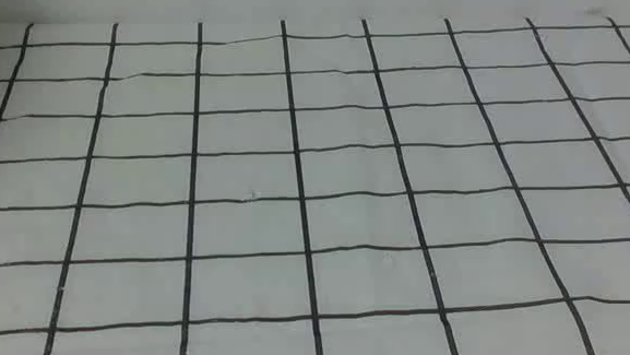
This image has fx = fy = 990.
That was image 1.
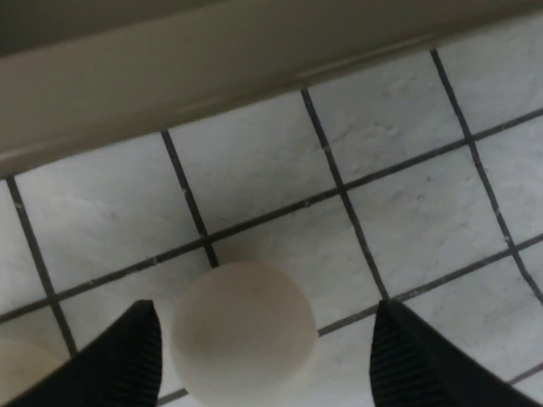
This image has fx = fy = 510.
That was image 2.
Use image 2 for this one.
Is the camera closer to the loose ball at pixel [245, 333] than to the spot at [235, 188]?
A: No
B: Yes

B

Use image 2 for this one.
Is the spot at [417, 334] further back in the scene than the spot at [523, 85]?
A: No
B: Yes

A

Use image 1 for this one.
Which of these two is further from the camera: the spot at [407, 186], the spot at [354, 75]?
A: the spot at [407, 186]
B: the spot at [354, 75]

B

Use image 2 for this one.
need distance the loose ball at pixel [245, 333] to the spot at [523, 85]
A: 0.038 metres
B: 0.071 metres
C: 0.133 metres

C

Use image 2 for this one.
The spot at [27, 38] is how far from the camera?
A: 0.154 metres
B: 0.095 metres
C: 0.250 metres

A

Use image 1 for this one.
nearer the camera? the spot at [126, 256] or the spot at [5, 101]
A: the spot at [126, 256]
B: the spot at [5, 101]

A

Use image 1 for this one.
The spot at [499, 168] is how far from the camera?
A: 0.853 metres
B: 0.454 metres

B

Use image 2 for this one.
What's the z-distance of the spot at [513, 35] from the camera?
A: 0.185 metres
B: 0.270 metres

A

